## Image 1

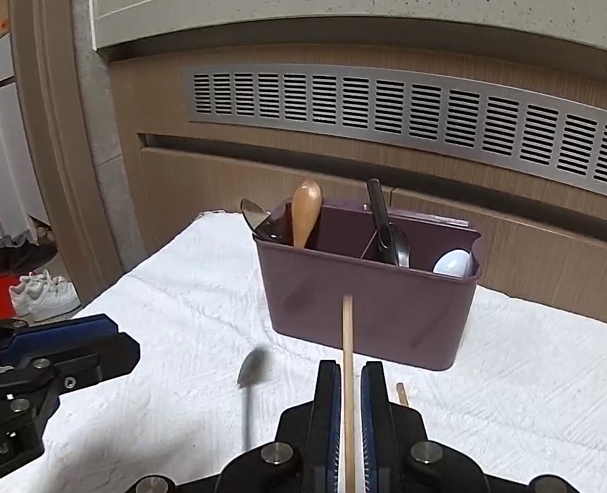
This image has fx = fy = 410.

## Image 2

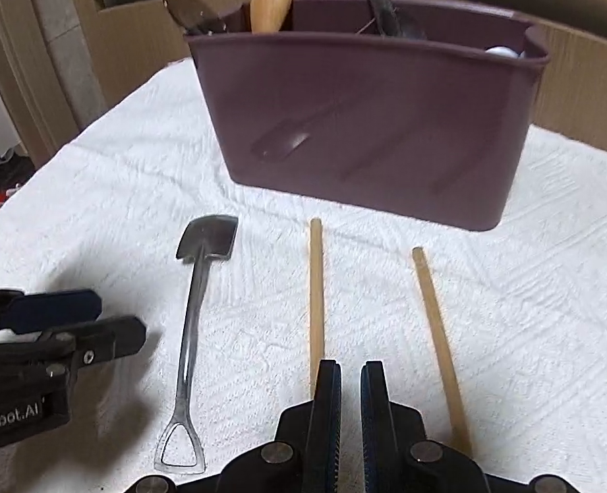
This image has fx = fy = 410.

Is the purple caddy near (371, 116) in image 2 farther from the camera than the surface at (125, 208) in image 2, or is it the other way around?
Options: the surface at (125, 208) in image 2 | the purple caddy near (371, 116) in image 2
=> the surface at (125, 208) in image 2
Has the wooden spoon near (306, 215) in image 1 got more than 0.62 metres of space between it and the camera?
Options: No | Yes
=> No
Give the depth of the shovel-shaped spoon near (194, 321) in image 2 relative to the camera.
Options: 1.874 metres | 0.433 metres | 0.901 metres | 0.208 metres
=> 0.208 metres
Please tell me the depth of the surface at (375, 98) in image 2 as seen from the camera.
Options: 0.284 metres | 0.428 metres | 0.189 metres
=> 0.189 metres
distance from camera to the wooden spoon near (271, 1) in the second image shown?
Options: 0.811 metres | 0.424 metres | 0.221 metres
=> 0.221 metres
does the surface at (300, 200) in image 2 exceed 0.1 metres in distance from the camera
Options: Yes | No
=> Yes
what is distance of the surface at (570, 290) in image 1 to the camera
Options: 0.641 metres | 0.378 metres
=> 0.378 metres
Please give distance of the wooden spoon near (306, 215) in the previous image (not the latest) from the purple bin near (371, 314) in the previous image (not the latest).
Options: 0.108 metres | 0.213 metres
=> 0.108 metres
